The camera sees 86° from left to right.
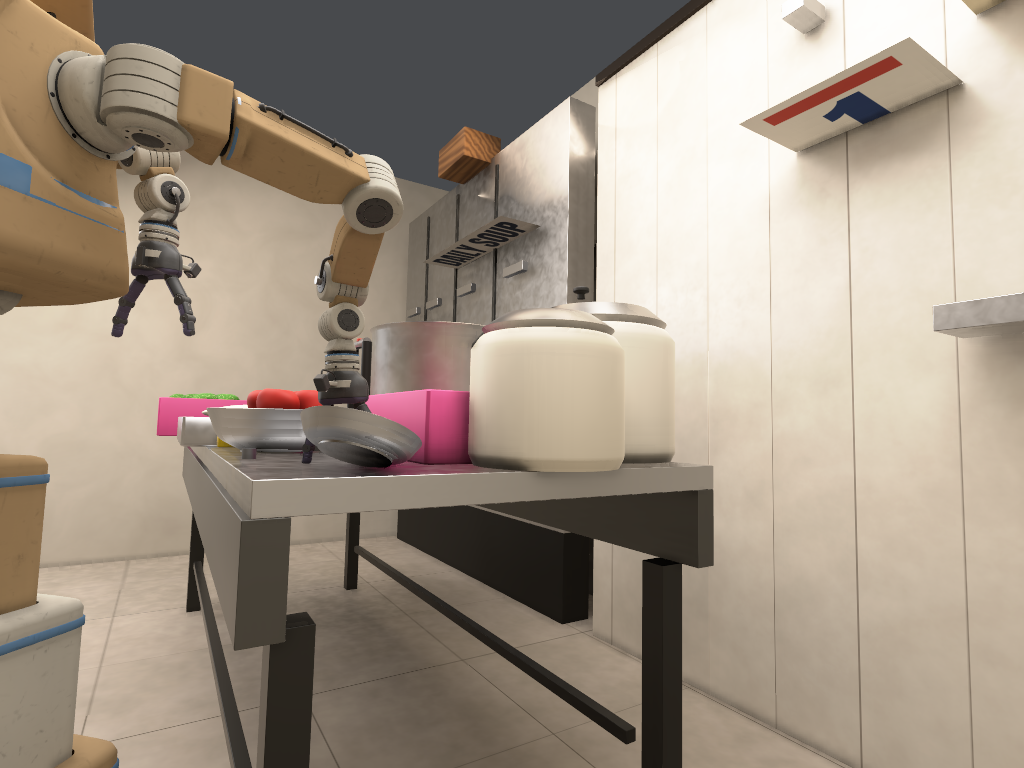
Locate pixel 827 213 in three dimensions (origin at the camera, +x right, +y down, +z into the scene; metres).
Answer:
(0.958, -0.518, 1.677)

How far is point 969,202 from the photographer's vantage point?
1377 millimetres

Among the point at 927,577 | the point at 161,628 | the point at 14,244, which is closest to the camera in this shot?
the point at 14,244

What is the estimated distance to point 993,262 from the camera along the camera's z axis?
52.37 inches

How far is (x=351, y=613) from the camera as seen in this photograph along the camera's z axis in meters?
2.672

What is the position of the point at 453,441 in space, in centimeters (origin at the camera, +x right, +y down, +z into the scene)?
(-11.1, 10.9, 104.4)

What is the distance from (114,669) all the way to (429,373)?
161.0cm

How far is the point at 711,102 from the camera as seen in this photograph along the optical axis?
207.2 cm

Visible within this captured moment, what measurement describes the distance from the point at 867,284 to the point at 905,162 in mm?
333

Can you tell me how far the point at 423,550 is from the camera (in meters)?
3.972

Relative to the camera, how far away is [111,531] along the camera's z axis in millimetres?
3533

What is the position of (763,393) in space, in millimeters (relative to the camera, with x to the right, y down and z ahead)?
(830, 31, 1823)

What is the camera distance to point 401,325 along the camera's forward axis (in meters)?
1.900

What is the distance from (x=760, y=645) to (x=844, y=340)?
3.279 feet

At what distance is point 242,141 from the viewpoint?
2.268 ft

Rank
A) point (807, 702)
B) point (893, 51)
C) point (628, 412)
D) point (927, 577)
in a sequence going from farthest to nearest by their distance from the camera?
1. point (807, 702)
2. point (927, 577)
3. point (893, 51)
4. point (628, 412)

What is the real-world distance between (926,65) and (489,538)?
107.82 inches

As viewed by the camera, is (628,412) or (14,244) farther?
(628,412)

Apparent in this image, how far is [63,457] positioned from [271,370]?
1323 millimetres

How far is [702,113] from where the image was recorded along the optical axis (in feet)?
6.908

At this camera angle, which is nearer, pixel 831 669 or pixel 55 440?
pixel 831 669

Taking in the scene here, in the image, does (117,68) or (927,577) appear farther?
(927,577)

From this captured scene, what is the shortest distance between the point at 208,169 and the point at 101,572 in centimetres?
274.1
